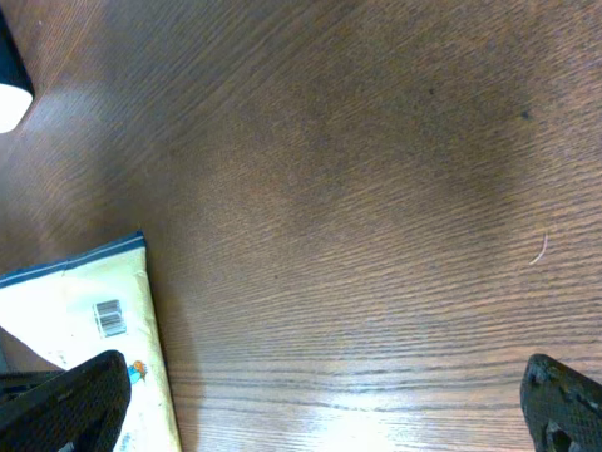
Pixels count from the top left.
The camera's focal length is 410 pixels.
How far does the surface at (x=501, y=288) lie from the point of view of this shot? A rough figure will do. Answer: 15 cm
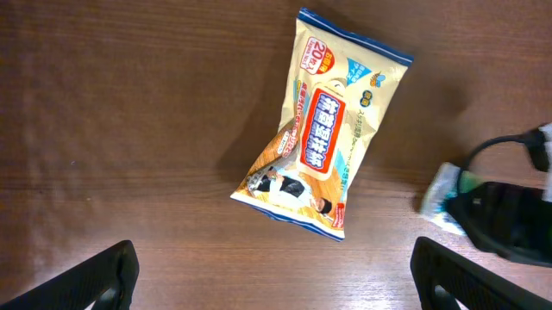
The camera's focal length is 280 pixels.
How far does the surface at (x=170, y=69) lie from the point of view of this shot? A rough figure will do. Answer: 31 cm
